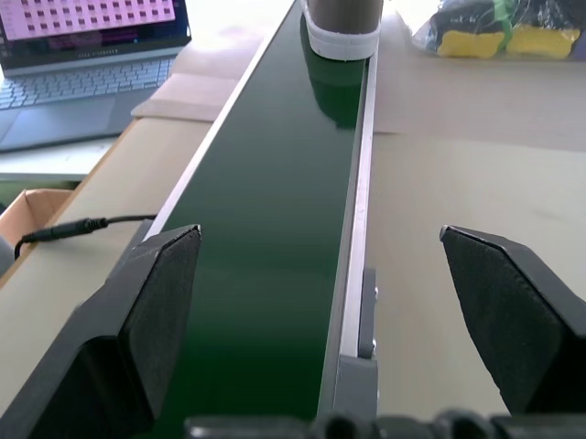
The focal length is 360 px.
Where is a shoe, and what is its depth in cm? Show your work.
Pixel: (343, 26)
Edges: (308, 30), (378, 30)
Size in pixels = 378 − 308 = 70 px
Real size ≈ 5.4 cm
Depth = focal length × real size ÷ size in pixels = 360 × 5.4 ÷ 70 = 27.8 cm
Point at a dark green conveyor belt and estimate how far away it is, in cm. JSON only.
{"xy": [276, 210], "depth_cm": 16.3}
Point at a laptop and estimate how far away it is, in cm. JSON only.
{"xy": [87, 55], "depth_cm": 59.6}
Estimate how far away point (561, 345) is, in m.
0.06
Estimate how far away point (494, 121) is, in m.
0.33
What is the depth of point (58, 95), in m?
0.52
